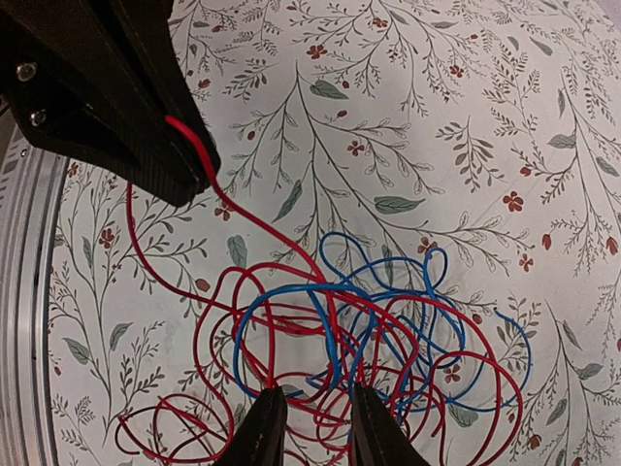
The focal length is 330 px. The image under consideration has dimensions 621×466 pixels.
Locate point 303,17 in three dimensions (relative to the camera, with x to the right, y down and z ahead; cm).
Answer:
(-0.9, -21.3, 28.5)

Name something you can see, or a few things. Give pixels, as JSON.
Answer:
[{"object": "cables", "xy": [369, 330]}]

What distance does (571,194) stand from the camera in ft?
0.685

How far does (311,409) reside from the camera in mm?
183

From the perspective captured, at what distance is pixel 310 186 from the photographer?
0.227m

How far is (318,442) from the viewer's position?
17.5cm

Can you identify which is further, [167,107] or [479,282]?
[479,282]

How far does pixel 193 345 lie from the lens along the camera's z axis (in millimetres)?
200

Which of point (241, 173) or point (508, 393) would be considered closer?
point (508, 393)

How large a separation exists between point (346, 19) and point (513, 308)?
292 millimetres

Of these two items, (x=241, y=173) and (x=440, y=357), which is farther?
(x=241, y=173)

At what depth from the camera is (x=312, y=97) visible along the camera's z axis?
0.250 m

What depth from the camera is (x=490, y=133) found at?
0.230 m

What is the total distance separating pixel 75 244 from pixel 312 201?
7.97 inches

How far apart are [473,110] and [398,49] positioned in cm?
8.9

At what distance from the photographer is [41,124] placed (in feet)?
0.262

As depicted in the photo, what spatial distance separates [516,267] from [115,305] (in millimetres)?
288

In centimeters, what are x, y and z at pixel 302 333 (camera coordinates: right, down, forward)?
(-0.6, 6.3, 19.7)
